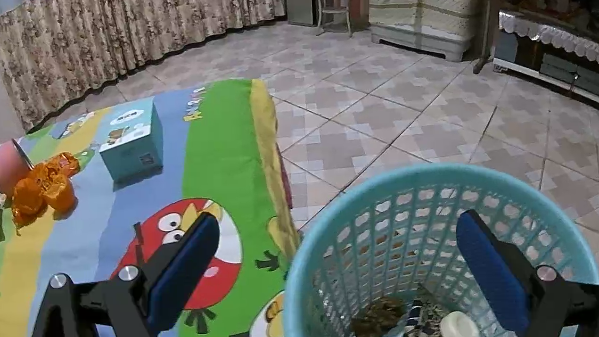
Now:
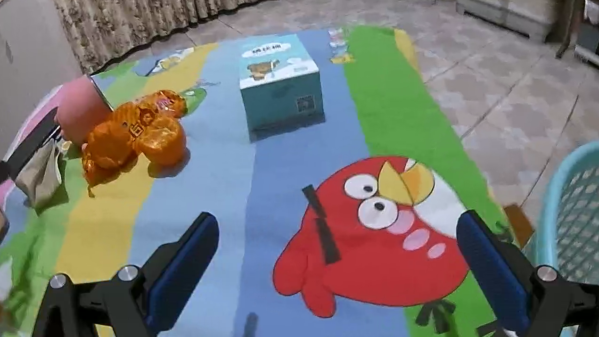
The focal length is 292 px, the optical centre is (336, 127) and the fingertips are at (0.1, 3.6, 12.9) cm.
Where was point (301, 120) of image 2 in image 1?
[146, 172]
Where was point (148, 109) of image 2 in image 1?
[53, 168]
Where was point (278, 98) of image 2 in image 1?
[127, 157]
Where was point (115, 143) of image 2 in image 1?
[31, 195]
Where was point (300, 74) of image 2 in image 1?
[137, 138]
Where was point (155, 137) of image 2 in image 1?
[56, 190]
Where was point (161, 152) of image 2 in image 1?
[56, 201]
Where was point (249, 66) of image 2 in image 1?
[110, 132]
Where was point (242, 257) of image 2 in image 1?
[95, 271]
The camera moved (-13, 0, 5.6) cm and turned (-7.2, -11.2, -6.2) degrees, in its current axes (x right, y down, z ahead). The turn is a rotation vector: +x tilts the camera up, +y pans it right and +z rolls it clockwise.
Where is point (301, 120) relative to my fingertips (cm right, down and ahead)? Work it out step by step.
Match in image 1: (146, 172)
Lens distortion: too large to triangulate
Estimated depth ~ 26.5 cm
Right of the camera = (x - centre x) * depth / focal length = (301 - 336) * 26.5 / 292 = -3.2 cm
Down from the camera = (y - centre y) * depth / focal length = (120 - 127) * 26.5 / 292 = -0.6 cm
From the fingertips = (right, down, depth) - fingertips = (-3.2, -0.6, 26.5) - (0.1, 3.6, 12.9) = (-3.3, -4.2, 13.6) cm
Between the fingers? no
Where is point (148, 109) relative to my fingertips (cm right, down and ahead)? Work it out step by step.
Match in image 1: (53, 168)
Lens distortion: too large to triangulate
Estimated depth ~ 26.5 cm
Right of the camera ~ -20.1 cm
Down from the camera ~ -2.0 cm
From the fingertips = (right, down, depth) - fingertips = (-20.1, -2.0, 26.5) - (0.1, 3.6, 12.9) = (-20.2, -5.6, 13.6) cm
Between the fingers? no
